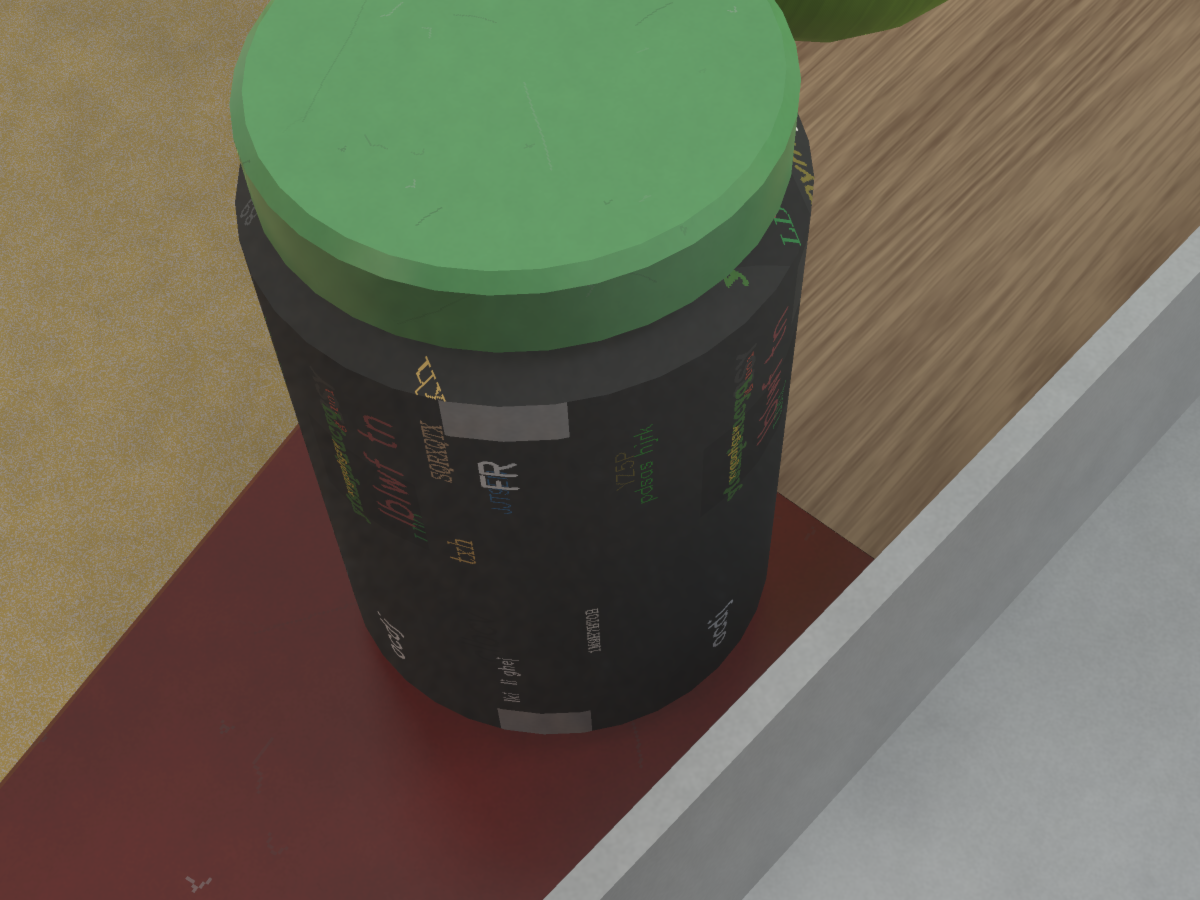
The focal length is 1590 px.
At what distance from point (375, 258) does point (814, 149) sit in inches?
7.94

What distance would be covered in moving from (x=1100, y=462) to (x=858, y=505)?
0.166ft

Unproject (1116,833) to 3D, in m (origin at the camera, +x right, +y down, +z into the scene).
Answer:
(0.089, 0.066, 0.273)

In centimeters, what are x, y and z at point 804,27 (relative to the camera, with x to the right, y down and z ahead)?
(3.2, -6.6, 25.0)

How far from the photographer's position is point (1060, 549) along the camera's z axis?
0.304 m

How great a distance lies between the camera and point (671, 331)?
0.201 meters

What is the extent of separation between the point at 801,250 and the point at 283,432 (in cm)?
95.9

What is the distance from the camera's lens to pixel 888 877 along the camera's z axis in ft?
0.885

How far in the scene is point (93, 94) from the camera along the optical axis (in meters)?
1.337

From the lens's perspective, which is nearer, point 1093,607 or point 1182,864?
point 1182,864

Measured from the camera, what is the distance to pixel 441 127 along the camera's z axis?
0.198 metres

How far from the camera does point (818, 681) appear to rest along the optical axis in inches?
8.50

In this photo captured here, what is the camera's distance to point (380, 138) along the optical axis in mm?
198

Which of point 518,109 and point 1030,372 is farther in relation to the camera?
point 1030,372

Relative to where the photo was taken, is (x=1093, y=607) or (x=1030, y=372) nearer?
(x=1093, y=607)

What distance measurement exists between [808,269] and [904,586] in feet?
0.458

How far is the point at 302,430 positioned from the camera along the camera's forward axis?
0.792ft
